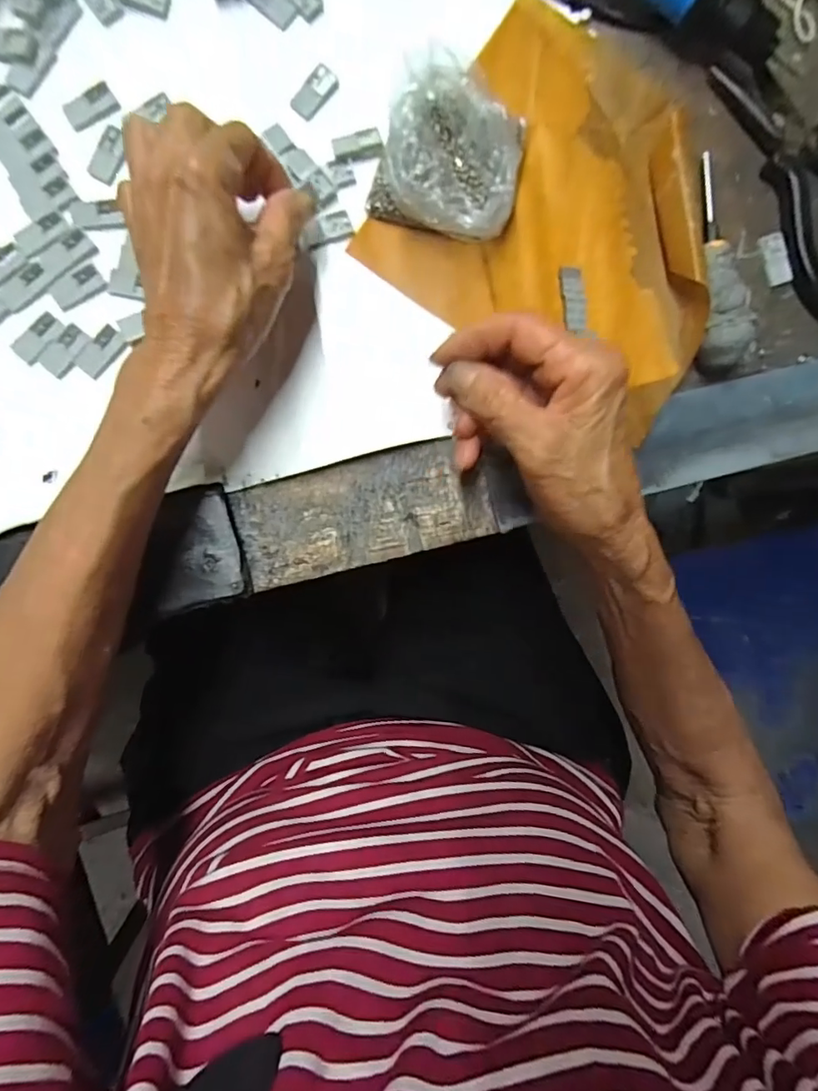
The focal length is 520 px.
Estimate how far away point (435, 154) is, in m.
0.253
